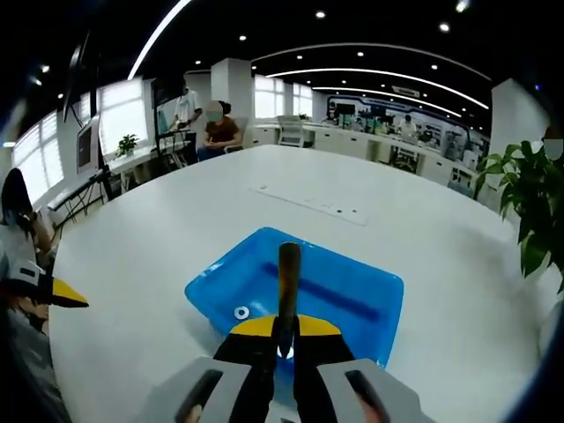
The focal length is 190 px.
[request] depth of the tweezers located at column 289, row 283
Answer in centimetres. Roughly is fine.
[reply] 8 centimetres
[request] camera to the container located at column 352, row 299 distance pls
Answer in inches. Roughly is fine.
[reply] 7 inches
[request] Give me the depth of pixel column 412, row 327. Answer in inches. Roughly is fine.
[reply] 6 inches
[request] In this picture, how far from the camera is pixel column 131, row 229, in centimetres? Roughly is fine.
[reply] 31 centimetres
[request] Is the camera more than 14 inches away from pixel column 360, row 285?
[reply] no
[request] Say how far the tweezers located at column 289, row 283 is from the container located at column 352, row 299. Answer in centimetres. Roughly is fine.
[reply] 14 centimetres
